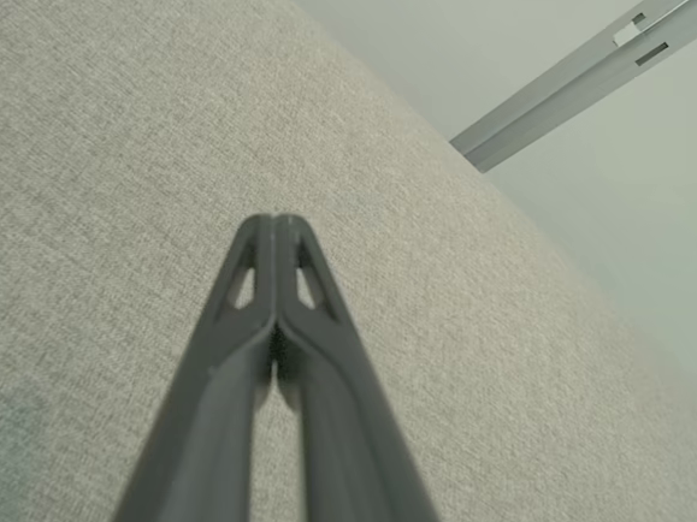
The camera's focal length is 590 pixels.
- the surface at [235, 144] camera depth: 242 millimeters
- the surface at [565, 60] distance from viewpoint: 706 millimeters
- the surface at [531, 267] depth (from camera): 414 millimeters
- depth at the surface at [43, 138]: 174 millimeters
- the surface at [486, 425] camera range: 276 millimeters
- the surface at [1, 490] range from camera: 130 millimeters
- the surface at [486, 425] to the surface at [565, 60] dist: 560 millimeters
